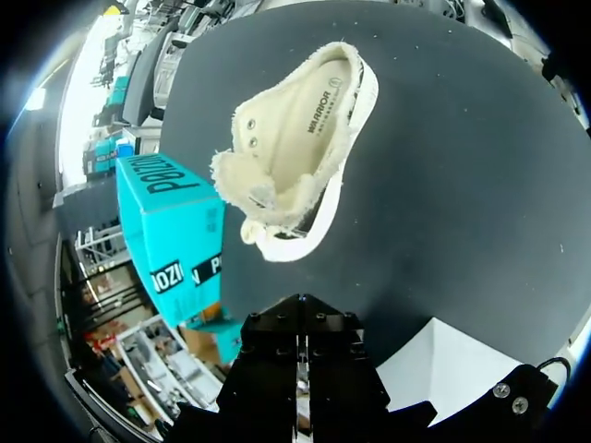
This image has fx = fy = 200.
> does the spot at pixel (418, 313) exceed 10 centimeters in distance from the camera
Write 1 for yes and 0 for no.
1
> Is the spot at pixel (255, 281) further away from the camera than the spot at pixel (383, 351)? Write 1 for yes and 0 for no.
1
> How much deeper does the spot at pixel (174, 145) sit in the image than the spot at pixel (264, 76)?
About 17.7 centimeters.
> Depth reading at the spot at pixel (233, 271)?
About 37.3 centimeters.
> What's the length of the vector from the spot at pixel (174, 145) to the spot at pixel (383, 351)?
About 63.7 centimeters.
> What's the depth to the spot at pixel (417, 296)?
About 19.6 centimeters.
> For the log: distance between the spot at pixel (417, 296) and the spot at pixel (255, 281)?
About 27.0 centimeters.
